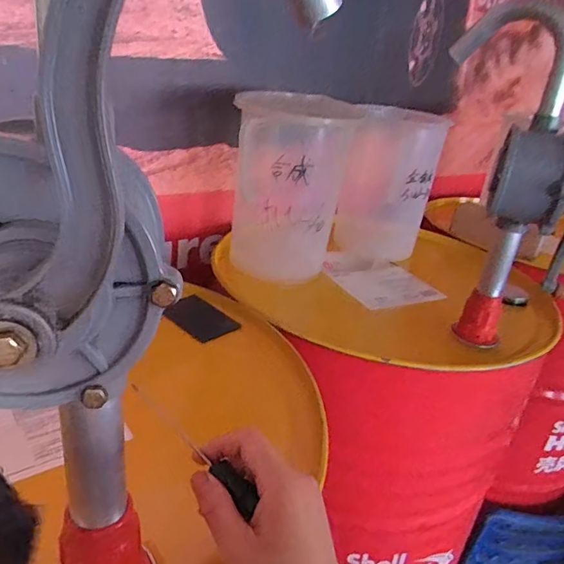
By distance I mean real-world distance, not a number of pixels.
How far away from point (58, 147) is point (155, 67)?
716mm

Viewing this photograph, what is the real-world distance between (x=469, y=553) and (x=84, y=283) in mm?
1420

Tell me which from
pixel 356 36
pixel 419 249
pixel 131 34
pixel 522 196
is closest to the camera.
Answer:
pixel 522 196

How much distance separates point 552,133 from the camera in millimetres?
535

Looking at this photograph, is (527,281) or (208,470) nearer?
(208,470)

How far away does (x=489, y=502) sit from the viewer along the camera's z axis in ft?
3.967

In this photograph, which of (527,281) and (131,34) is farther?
(527,281)

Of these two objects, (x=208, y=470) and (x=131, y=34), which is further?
(x=131, y=34)

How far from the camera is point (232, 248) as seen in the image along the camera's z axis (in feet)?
2.685

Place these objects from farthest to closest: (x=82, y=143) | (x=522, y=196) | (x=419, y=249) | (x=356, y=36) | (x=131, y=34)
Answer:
(x=356, y=36), (x=419, y=249), (x=131, y=34), (x=522, y=196), (x=82, y=143)

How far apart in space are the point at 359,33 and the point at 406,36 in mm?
107

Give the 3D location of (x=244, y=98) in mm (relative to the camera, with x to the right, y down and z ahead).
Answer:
(-56, -277, 728)

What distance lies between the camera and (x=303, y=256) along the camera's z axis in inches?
30.64

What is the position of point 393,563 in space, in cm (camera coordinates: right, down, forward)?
(17.6, 44.5, 76.2)

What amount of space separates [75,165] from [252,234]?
0.628 m

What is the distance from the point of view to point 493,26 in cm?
56.6

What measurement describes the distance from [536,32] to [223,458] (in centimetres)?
164.5

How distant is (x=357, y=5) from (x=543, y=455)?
1.138m

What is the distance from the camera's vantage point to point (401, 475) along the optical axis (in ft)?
2.456

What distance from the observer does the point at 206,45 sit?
80.3 centimetres

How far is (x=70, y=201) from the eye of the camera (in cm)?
14.3

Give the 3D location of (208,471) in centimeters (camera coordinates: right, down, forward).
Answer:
(-5.0, 13.0, 33.0)

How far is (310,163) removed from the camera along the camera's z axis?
69.7 cm
